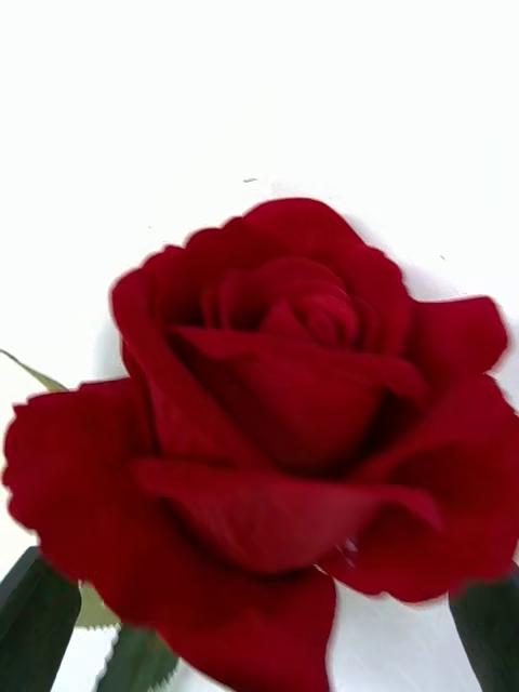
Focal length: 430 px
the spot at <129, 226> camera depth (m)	0.128
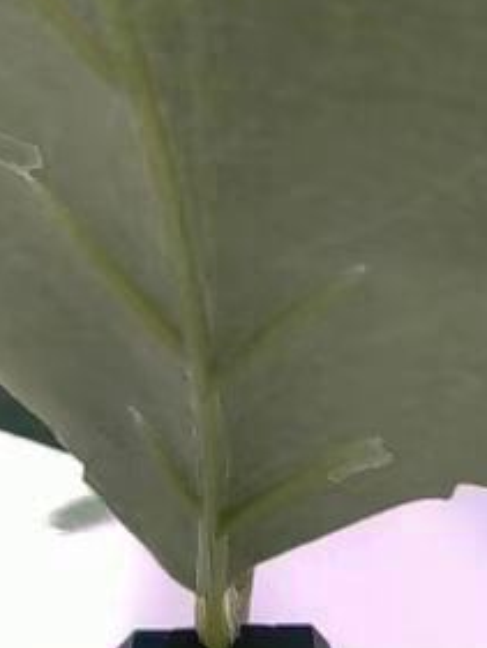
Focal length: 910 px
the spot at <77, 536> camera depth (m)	0.264
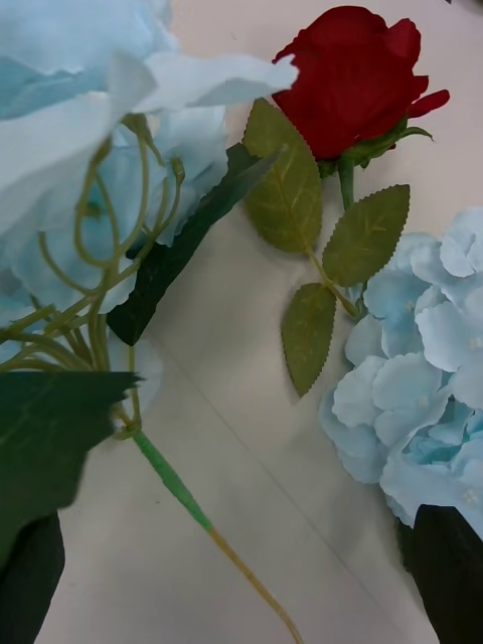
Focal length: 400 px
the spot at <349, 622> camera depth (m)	0.191
